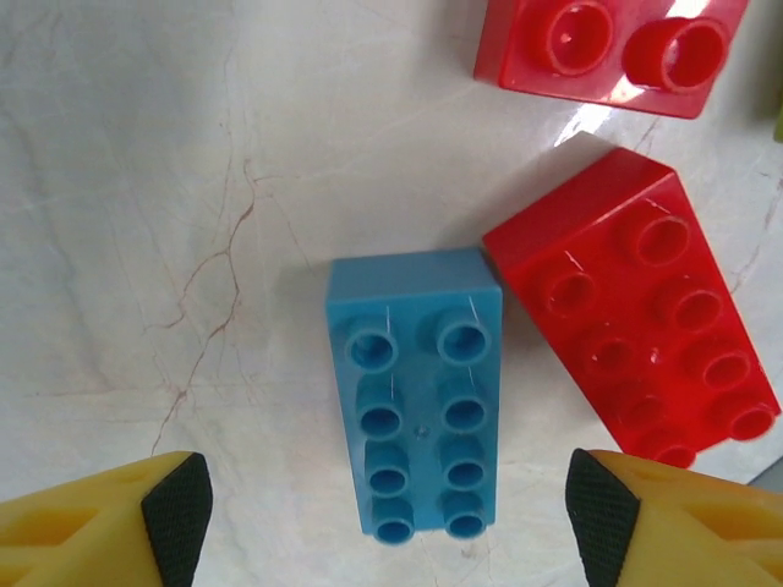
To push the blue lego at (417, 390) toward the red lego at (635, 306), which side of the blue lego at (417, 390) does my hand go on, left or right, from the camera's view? Left
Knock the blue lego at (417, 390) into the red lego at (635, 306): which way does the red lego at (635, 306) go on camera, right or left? Right
